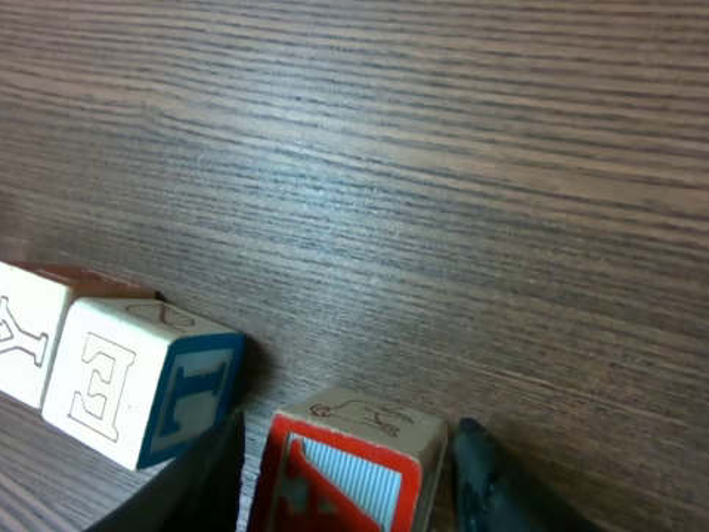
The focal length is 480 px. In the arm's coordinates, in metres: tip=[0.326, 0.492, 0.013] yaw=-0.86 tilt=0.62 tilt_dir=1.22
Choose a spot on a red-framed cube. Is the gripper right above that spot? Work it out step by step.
Red-framed cube: at (325, 481)
Spot straight below the gripper: (347, 440)
Offset right in the picture ≈ 0.000 m
Offset up in the picture ≈ -0.004 m
Picture right, in the arm's axes = (cos(yaw), sin(yaw)) = (cos(-0.86), sin(-0.86)) = (0.652, -0.758)
Picture up, in the arm's axes = (-sin(yaw), cos(yaw)) = (0.758, 0.652)
Move = offset right × picture right + offset up × picture up = 0.000 × (0.652, -0.758) + (-0.004) × (0.758, 0.652) = (-0.003, -0.003) m
Goal = tip + move = (0.326, 0.492) + (-0.003, -0.003) = (0.323, 0.489) m
Length of the move = √((-0.003)² + (-0.003)²) = 0.004 m
Lined up (within 0.02 m)? 0.004 < 0.02, so yes
